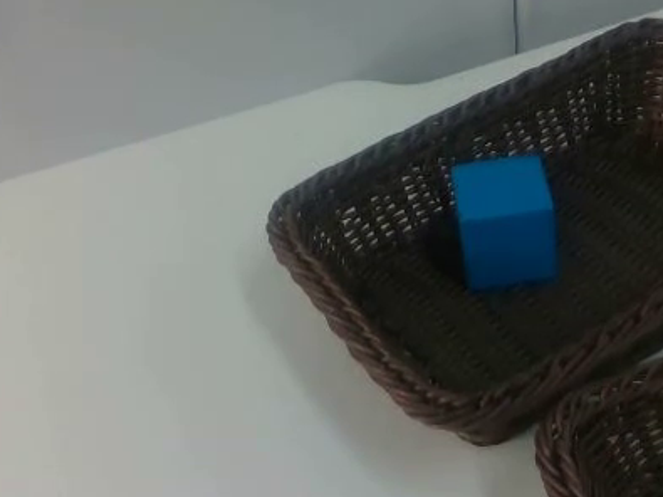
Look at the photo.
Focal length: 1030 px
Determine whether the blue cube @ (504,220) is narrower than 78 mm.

Yes.

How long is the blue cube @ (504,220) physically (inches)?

2.7 in.

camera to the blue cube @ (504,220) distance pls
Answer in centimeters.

52.8 cm.

